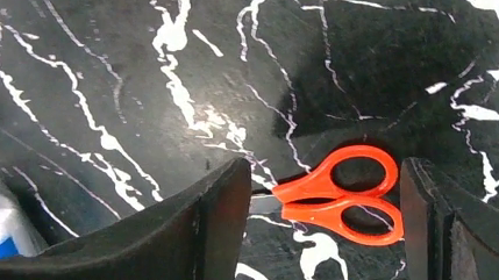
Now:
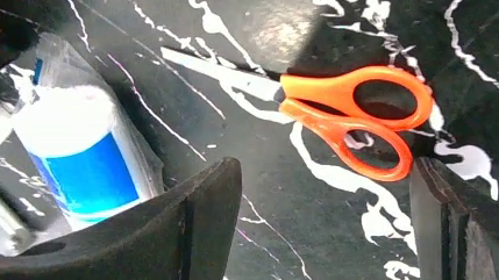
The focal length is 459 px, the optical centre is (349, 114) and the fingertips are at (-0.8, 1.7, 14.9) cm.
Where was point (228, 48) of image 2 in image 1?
[123, 161]
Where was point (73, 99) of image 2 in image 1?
out of view
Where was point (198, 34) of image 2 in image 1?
[97, 150]
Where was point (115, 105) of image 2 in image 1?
[18, 210]
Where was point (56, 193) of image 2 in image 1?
out of view
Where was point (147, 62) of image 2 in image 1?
[50, 172]
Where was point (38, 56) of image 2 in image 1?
out of view
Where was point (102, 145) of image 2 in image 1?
[1, 249]
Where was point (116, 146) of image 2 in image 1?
[16, 249]
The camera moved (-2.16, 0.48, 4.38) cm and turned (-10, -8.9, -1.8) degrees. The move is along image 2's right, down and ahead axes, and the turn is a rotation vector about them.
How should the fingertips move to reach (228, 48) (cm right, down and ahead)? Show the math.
Match in image 1: (123, 161)
Lens distortion: small
Corrected for the turn = (123, 161) rotated by (10, 8.9, 1.8) degrees = (206, 75)
Shift in y = 75 − 48 = 27 px
Pixels from centre = 75 − 114 = -39 px
Depth = (focal length × move down − pixels from centre × move ahead) ÷ shift = (459 × 0.48 − (-39) × 4.38) ÷ 27 = (220.32 − (-170.82)) ÷ 27 = 391.14 ÷ 27 = 14.5 cm
Right of the camera = (x − centre x) × depth ÷ focal length = (228 − 349) × 14.5 ÷ 459 = -3.8 cm
Down from the camera = (y − centre y) × depth ÷ focal length = (48 − 114) × 14.5 ÷ 459 = -2.1 cm
From the fingertips = (right, down, depth) − fingertips = (-3.8, -2.1, 14.5) − (-0.8, 1.7, 14.9) = (-3.0, -3.8, -0.4) cm
Between the fingers? no
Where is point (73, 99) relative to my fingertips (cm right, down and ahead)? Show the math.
Match in image 1: out of view, so can't triangulate
Estimated depth ≈ 16.0 cm
Right of the camera = (x − centre x) × depth ÷ focal length = (73 − 349) × 16.0 ÷ 459 = -9.6 cm
Down from the camera = (y − centre y) × depth ÷ focal length = (99 − 114) × 16.0 ÷ 459 = -0.5 cm
From the fingertips = (right, down, depth) − fingertips = (-9.6, -0.5, 16.0) − (-0.8, 1.7, 14.9) = (-8.8, -2.2, 1.1) cm
Between the fingers? no
